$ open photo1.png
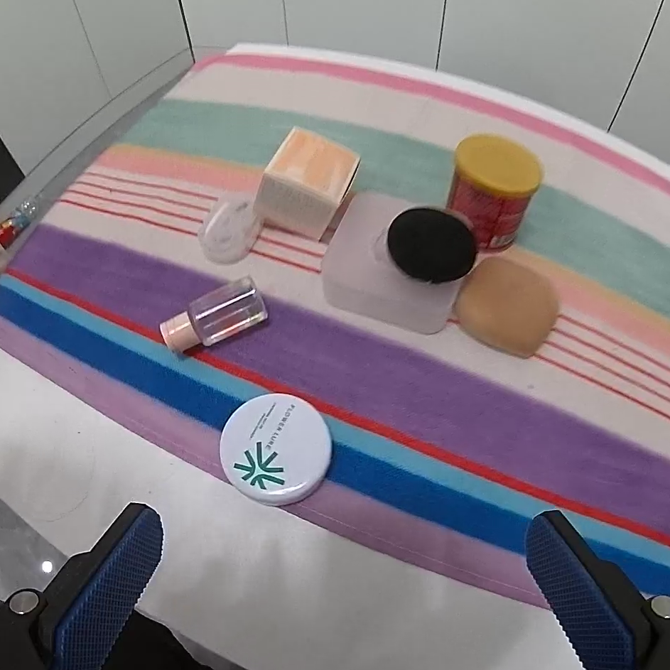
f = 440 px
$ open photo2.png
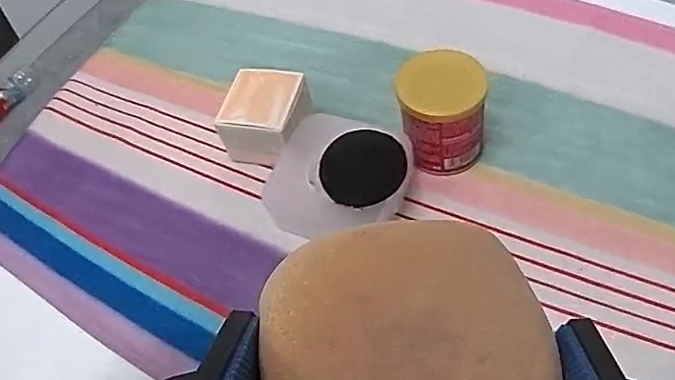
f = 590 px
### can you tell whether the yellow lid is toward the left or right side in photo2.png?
Right

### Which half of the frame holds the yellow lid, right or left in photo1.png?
Right

